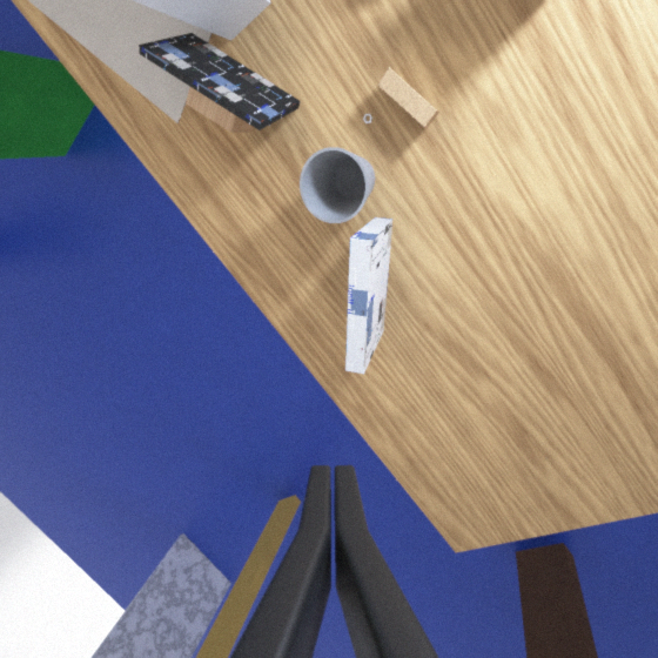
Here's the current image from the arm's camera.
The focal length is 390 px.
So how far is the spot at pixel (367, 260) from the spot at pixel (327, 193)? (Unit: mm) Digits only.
129

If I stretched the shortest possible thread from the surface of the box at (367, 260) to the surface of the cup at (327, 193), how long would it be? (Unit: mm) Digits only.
16

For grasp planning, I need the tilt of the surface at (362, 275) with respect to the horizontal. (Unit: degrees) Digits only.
1

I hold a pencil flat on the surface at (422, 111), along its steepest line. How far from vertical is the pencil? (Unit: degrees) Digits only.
90

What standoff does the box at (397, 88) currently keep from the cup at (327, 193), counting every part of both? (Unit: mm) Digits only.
65

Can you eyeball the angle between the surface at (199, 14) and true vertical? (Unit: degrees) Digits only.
0

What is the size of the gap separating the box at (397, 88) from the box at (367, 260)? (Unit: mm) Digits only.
109

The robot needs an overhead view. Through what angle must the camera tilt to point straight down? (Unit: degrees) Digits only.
32

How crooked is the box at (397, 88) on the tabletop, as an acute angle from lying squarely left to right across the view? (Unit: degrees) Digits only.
37

